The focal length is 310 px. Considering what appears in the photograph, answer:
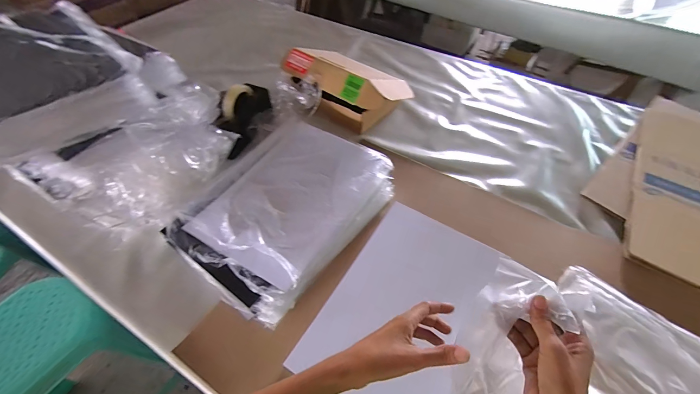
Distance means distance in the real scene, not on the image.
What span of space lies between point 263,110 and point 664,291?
0.961m

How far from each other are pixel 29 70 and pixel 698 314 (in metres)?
1.360

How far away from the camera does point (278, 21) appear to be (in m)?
1.346

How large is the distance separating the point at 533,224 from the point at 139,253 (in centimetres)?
84.5

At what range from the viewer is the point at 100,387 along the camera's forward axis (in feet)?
3.997

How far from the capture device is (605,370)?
1.588 feet

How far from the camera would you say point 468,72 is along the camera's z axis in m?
1.102

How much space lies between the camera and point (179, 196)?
0.658m

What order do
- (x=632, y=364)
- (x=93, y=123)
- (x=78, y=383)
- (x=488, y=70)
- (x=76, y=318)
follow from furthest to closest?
1. (x=78, y=383)
2. (x=488, y=70)
3. (x=76, y=318)
4. (x=93, y=123)
5. (x=632, y=364)

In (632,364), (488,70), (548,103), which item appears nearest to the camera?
(632,364)

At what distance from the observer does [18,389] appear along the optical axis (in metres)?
0.707

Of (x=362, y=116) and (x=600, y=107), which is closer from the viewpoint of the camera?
(x=362, y=116)

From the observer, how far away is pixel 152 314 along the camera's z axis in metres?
0.580

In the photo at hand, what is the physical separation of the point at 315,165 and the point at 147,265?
15.66 inches

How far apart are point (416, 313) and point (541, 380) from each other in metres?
0.133

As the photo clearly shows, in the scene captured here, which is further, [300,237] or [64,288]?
[64,288]

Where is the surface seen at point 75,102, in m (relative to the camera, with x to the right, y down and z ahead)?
(-0.486, -0.167, 0.542)

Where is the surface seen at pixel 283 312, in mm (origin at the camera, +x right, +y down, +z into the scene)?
(-117, 203, 537)

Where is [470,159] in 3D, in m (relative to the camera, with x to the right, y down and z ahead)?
(0.324, -0.100, 0.824)

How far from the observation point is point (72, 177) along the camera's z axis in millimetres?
626

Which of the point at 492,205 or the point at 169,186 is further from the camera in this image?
the point at 492,205

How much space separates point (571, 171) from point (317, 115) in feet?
2.225

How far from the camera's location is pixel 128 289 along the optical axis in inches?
23.85
